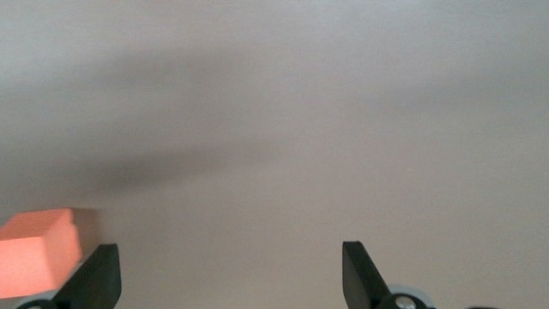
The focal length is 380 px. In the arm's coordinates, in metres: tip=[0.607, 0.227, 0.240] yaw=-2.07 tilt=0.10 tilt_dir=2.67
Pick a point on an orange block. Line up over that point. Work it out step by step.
Orange block: pixel (31, 254)
Spot straight below the gripper: (243, 117)
Offset right in the picture ≈ -0.202 m
Offset up in the picture ≈ -0.114 m
Picture right, in the arm's axes = (cos(yaw), sin(yaw)) = (cos(-2.07), sin(-2.07)) = (-0.479, -0.878)
Picture up, in the arm's axes = (-sin(yaw), cos(yaw)) = (0.878, -0.479)
Move = offset right × picture right + offset up × picture up = -0.202 × (-0.479, -0.878) + (-0.114) × (0.878, -0.479) = (-0.003, 0.232) m
Target = tip + move = (0.607, 0.227) + (-0.003, 0.232) = (0.604, 0.459) m
Distance to move = √((-0.003)² + 0.232²) = 0.232 m
Lined up before moving (within 0.02 m)? 0.232 ≥ 0.02, so no
